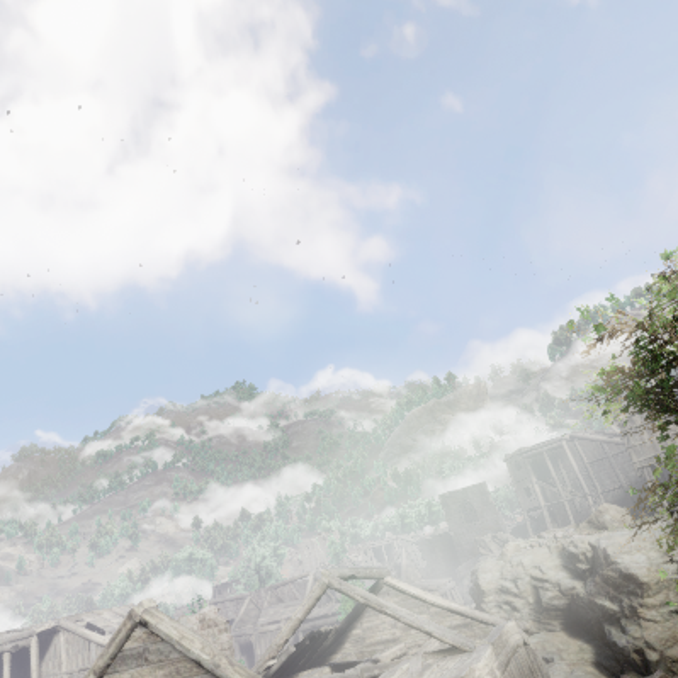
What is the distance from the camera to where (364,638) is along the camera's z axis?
2240cm

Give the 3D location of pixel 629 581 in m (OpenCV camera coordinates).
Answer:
(12.88, 11.11, 25.13)

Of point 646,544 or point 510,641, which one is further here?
point 646,544

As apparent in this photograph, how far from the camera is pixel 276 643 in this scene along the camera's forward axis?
18921mm

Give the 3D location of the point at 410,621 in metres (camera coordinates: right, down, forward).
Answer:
(2.21, 9.21, 17.48)

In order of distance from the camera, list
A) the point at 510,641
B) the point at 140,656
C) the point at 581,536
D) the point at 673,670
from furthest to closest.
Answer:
the point at 581,536 → the point at 673,670 → the point at 510,641 → the point at 140,656

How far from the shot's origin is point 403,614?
17.7 metres

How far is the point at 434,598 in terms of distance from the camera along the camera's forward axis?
21.8 metres

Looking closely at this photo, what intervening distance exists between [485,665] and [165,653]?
9.07m

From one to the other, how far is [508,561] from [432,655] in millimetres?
15843

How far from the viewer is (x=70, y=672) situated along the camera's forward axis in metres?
32.9

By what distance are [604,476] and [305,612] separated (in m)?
43.6

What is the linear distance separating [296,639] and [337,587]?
32258 millimetres

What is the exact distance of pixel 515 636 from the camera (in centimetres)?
1957

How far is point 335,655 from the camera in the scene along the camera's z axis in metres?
22.5

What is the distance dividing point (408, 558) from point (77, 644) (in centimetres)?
2813

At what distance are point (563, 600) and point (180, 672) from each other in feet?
78.1

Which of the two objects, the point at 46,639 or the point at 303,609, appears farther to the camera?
the point at 46,639

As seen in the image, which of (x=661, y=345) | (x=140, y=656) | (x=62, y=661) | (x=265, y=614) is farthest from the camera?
(x=265, y=614)

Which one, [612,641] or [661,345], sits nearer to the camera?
[661,345]

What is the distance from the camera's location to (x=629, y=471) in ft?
170

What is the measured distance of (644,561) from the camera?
25491 millimetres

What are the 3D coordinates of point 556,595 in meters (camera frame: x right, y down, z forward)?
(10.88, 13.26, 28.16)
